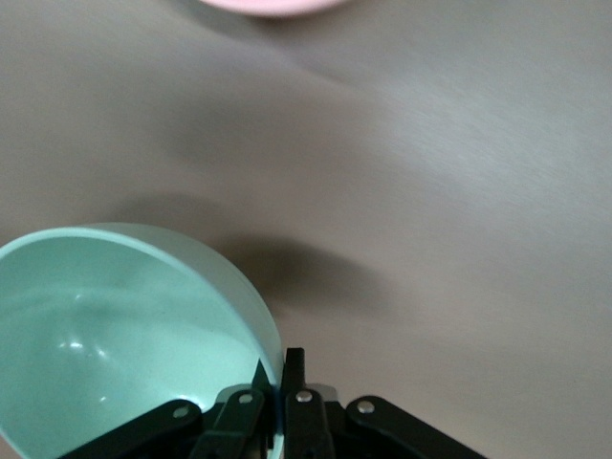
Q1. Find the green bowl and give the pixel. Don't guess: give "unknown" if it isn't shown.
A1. 115,334

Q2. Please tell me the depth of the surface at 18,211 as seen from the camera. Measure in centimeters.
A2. 23

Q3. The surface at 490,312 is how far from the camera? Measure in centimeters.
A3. 20

